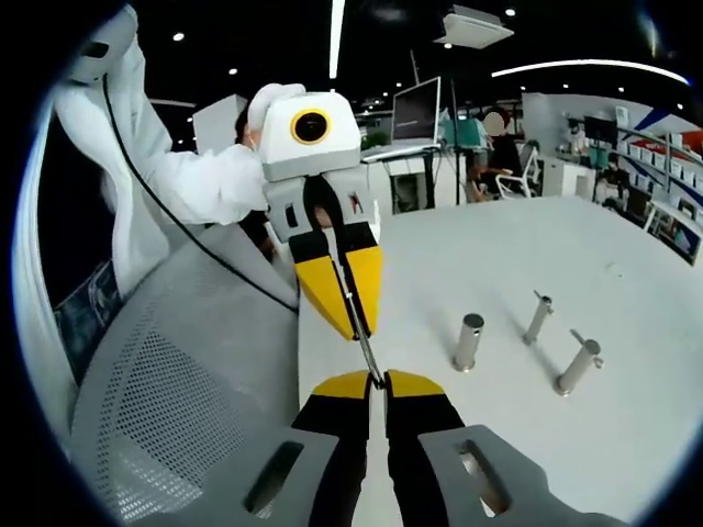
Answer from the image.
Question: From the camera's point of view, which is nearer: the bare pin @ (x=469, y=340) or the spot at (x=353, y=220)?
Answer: the spot at (x=353, y=220)

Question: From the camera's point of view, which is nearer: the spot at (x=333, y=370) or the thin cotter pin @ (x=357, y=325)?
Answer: the thin cotter pin @ (x=357, y=325)

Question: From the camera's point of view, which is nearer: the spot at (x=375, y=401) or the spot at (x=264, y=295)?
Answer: the spot at (x=375, y=401)

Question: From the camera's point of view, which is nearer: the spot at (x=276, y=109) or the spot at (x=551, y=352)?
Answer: the spot at (x=276, y=109)

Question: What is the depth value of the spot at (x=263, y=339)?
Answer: 26.1 cm

